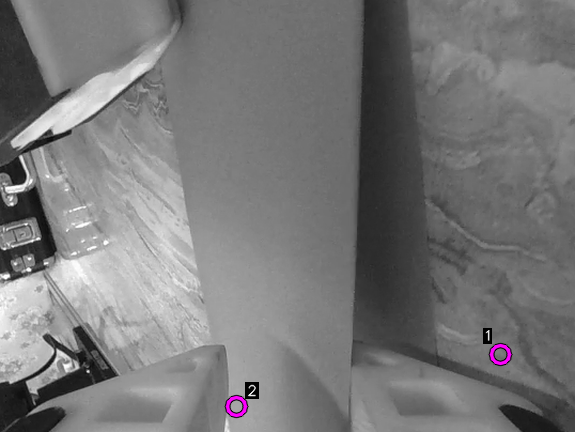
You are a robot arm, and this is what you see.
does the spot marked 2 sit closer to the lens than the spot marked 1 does No
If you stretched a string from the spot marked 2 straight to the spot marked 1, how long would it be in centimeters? That's roughly 12.6 cm.
